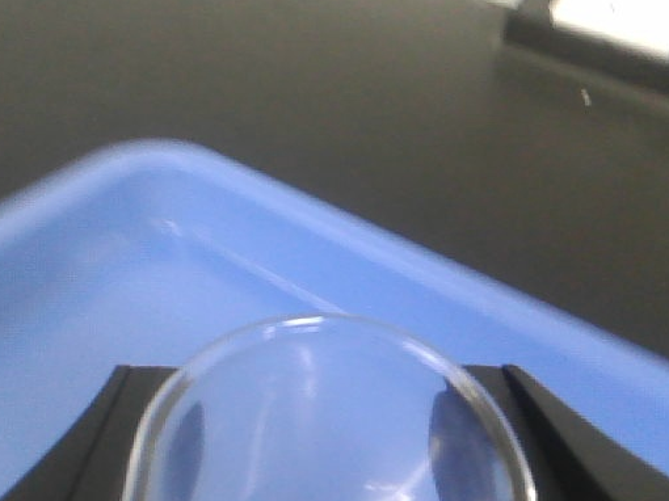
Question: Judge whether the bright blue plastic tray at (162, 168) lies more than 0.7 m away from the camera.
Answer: No

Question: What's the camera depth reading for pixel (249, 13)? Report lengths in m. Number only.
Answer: 0.521

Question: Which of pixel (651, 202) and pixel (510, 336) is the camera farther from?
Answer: pixel (651, 202)

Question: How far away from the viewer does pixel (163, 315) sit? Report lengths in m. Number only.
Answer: 0.272

